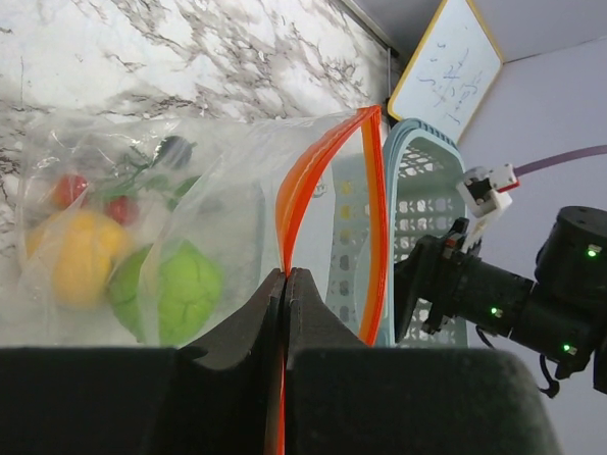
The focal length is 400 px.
<question>Guess how far point (180, 307) is from the lens. (in inches) Number only.</question>
<answer>9.7</answer>
<question>Tell me the distance between the camera and point (310, 286). (in inches) Number only.</question>
<answer>4.8</answer>
<question>I need to know which of point (129, 172) and point (124, 296) is farther from the camera.</question>
<answer>point (129, 172)</answer>
<question>From the camera, how far is point (406, 111) in inches? Number only.</question>
<answer>26.3</answer>
<question>Depth reading at point (65, 262) in inches? Number only.</question>
<answer>10.2</answer>
<question>Range to point (471, 35) in inches? Number only.</question>
<answer>26.6</answer>
